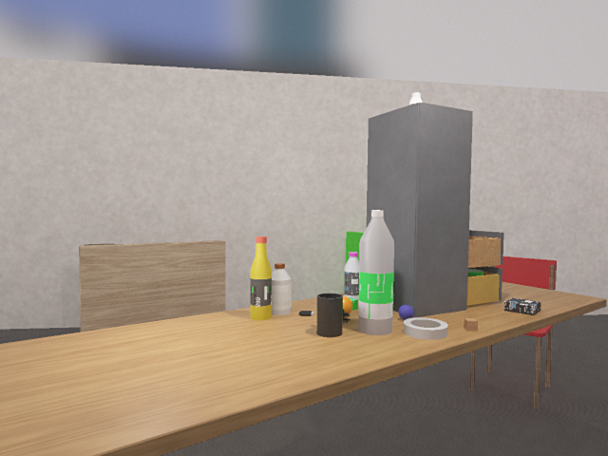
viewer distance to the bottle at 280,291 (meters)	1.20
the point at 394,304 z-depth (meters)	1.25
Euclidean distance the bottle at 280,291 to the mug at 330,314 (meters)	0.25
